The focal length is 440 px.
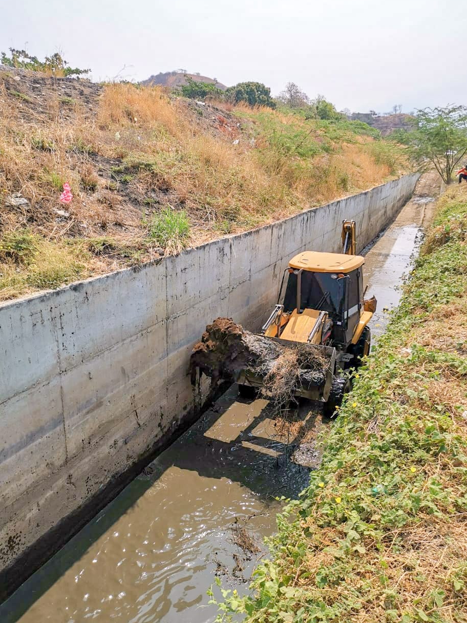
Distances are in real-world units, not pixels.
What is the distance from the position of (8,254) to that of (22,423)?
2241mm

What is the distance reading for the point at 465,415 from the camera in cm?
414

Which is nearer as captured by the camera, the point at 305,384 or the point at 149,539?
the point at 149,539

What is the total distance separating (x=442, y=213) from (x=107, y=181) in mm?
13269

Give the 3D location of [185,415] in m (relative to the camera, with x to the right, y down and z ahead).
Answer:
(-0.79, 1.70, 7.21)

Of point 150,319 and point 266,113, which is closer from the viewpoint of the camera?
point 150,319

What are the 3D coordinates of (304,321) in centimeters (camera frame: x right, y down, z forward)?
(116, 16, 721)

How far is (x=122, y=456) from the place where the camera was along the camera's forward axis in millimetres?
5873

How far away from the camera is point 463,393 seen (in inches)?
176

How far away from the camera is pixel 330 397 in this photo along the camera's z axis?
6.87 metres

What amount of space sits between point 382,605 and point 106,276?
4246mm

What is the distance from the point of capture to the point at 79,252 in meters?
5.87

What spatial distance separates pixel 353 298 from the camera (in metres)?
7.73

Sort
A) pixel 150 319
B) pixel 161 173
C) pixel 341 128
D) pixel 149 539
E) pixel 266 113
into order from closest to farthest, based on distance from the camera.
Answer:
pixel 149 539, pixel 150 319, pixel 161 173, pixel 266 113, pixel 341 128

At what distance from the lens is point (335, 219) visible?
15178mm

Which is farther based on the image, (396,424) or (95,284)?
(95,284)

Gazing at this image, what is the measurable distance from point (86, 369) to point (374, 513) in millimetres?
3439

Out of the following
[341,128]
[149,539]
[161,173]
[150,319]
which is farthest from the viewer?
[341,128]

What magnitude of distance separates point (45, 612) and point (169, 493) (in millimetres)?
1898

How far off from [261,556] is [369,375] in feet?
7.50

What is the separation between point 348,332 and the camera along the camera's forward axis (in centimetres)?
764

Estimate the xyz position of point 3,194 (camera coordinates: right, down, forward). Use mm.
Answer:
(-3348, -1699, 6468)

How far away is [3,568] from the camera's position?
14.3 feet
